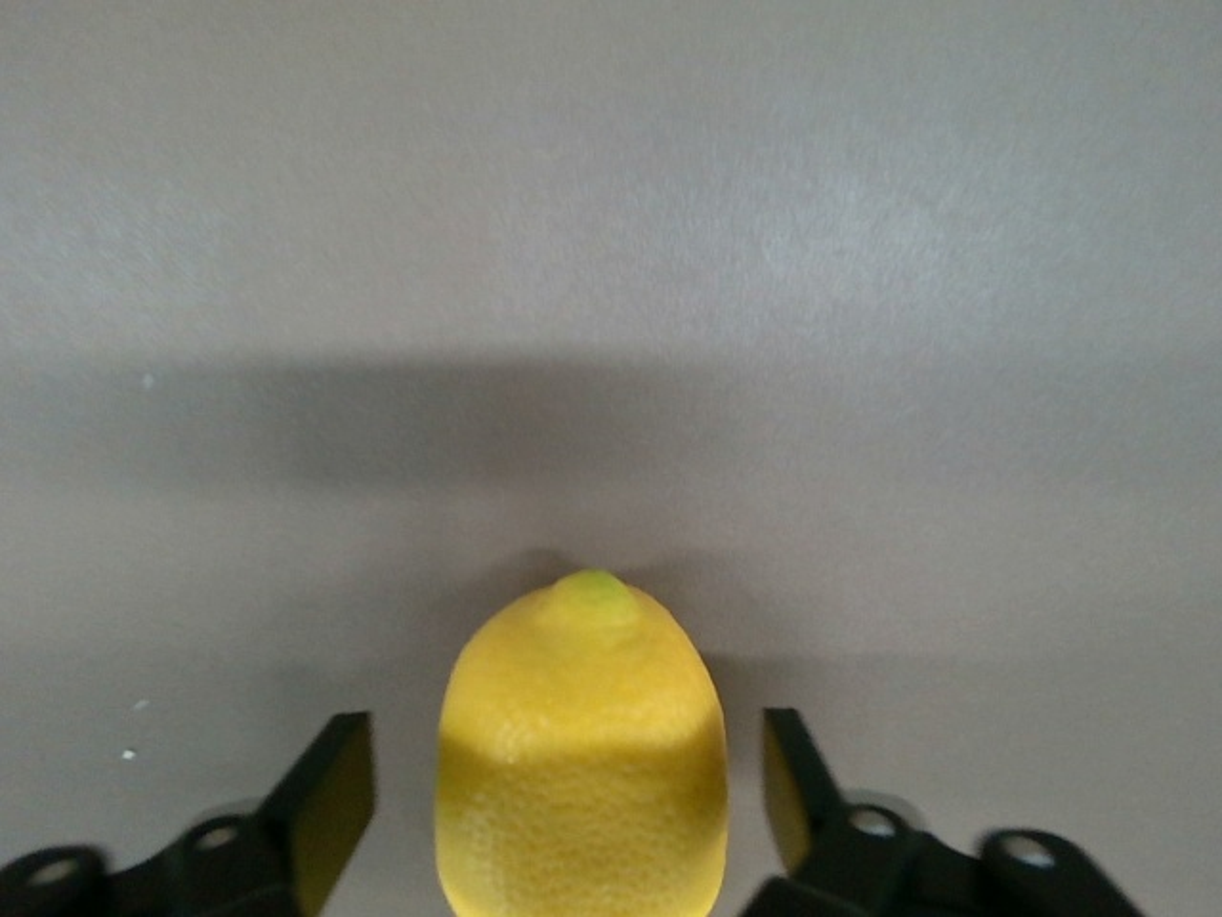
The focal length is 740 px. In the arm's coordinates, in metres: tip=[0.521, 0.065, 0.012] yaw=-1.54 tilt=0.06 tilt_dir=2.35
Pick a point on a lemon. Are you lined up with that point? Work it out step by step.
Lemon: at (583, 726)
Going straight down, the gripper lands at: (567, 730)
Gap right in the image ≈ 0.007 m
Gap up in the image ≈ 0.017 m
Image right, in the arm's axes = (cos(yaw), sin(yaw)) = (cos(-1.54), sin(-1.54)) = (0.031, -1.000)
Image up, in the arm's axes = (-sin(yaw), cos(yaw)) = (1.000, 0.031)
Move = gap right * image right + gap up * image up = 0.007 * (0.031, -1.000) + 0.017 * (1.000, 0.031) = (0.017, -0.006) m
New position = tip + move = (0.521, 0.065) + (0.017, -0.006) = (0.538, 0.059) m
Length of the move = sqrt(0.017^2 + (-0.006)^2) = 0.018 m
Lined up (within 0.02 m)? 0.018 < 0.02, so yes
